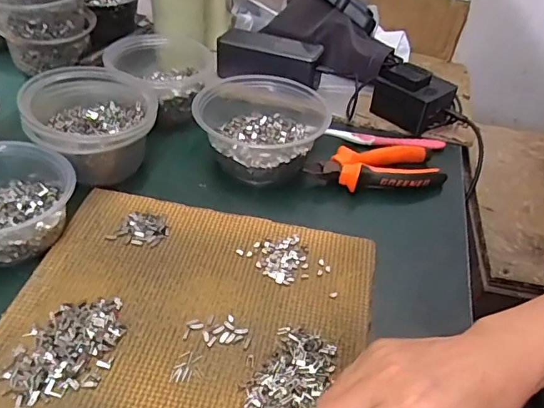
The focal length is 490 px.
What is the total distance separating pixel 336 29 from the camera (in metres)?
0.685

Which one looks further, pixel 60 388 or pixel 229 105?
pixel 229 105

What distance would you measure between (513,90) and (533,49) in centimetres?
6.2

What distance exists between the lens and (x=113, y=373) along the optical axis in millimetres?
327

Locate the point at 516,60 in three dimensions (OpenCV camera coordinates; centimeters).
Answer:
(34.9, -20.1, 71.5)

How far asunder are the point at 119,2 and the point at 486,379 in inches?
25.02

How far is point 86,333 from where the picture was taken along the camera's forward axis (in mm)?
345

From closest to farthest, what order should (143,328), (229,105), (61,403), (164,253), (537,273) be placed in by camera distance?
(61,403) → (143,328) → (164,253) → (537,273) → (229,105)

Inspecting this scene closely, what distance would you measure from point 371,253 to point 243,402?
184 millimetres

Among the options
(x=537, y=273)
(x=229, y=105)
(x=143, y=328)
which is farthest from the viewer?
(x=229, y=105)

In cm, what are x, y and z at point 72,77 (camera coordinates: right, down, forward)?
(-19.4, -12.0, 50.7)

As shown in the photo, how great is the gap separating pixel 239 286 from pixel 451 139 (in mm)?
345

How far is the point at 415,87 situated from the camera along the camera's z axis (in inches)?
22.77

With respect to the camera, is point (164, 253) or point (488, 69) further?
point (488, 69)

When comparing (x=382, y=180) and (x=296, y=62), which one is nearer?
(x=382, y=180)

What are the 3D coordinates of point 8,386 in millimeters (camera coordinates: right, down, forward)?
(-172, 120, 315)

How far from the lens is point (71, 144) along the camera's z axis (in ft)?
1.414

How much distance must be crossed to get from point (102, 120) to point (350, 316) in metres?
0.314

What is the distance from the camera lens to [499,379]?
0.247 metres

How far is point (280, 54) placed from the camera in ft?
2.038

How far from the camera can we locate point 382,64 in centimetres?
65.3

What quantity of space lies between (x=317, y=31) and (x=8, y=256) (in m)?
0.488

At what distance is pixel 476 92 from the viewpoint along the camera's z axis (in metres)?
0.751
